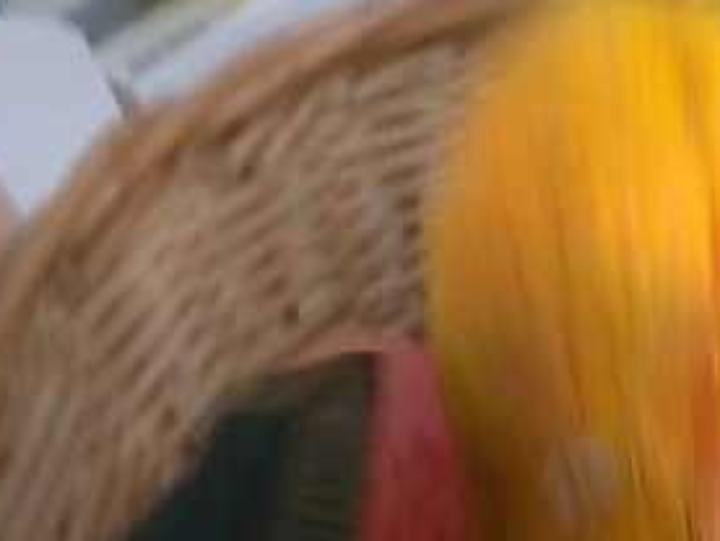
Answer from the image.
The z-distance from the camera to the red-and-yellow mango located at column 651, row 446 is 0.08 m.
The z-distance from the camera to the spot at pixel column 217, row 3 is 0.35 m.
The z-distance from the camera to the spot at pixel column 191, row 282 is 0.19 m.
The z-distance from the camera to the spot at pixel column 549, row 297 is 0.09 m.
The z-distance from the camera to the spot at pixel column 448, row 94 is 0.20 m.
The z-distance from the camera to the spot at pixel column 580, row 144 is 0.09 m.
